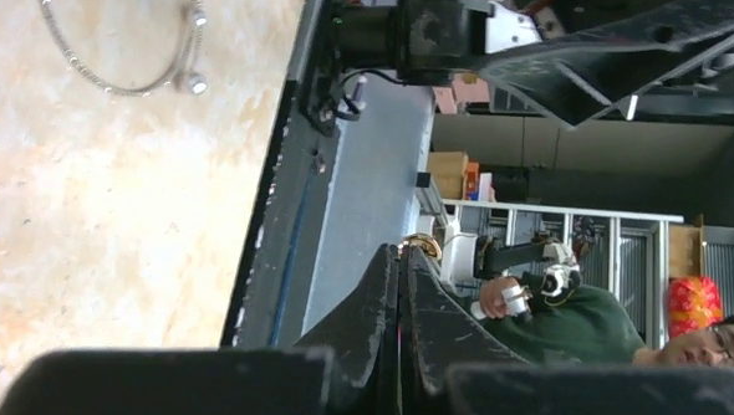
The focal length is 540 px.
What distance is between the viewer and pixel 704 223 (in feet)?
12.398

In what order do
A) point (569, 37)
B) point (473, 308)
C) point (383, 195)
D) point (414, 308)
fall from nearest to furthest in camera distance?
point (414, 308), point (569, 37), point (383, 195), point (473, 308)

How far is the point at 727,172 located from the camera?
12.654ft

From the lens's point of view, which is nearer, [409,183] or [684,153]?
[409,183]

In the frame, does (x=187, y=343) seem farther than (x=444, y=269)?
No

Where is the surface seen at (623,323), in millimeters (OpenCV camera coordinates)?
(572, 258, 1166)

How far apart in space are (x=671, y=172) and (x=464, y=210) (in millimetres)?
1638

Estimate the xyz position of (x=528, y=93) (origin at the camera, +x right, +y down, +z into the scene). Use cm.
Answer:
(7.5, -5.3, 24.3)

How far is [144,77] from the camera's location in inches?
11.71

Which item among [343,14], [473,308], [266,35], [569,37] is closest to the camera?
[569,37]

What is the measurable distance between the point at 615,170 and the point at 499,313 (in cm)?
351.1

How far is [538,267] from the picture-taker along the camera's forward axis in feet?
3.758

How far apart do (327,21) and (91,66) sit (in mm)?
284

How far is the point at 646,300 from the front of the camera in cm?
363.8

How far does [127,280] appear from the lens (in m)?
0.301

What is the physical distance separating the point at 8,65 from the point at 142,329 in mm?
160

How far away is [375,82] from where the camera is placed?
69.2 centimetres

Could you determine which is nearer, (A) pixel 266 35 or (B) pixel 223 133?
(B) pixel 223 133

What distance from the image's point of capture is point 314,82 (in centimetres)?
49.2

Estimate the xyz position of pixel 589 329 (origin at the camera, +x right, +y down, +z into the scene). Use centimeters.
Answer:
(48.1, 26.5, 114.2)

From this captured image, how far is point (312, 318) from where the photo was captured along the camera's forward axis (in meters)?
0.554

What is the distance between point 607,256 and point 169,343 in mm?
3972

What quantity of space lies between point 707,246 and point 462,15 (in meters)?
3.939
